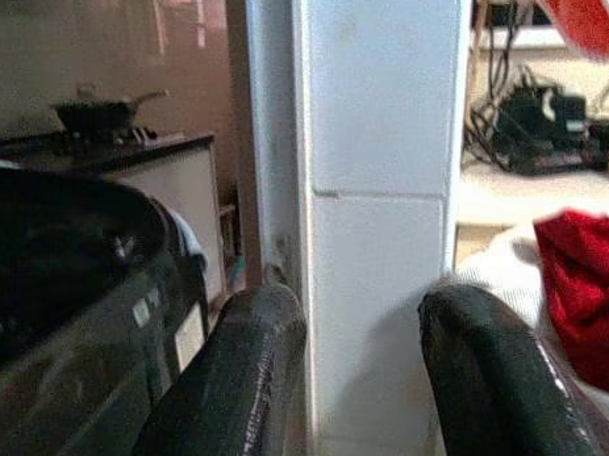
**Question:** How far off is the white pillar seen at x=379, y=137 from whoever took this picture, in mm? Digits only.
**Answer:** 454

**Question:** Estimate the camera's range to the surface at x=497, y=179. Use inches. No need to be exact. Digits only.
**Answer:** 31

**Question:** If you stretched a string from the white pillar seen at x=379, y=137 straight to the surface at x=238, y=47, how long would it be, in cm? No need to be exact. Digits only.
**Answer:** 14

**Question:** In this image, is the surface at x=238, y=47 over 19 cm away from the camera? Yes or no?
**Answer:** yes

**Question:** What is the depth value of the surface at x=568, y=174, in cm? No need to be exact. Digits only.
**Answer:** 81

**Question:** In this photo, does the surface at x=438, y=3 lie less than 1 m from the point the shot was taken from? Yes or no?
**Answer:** yes

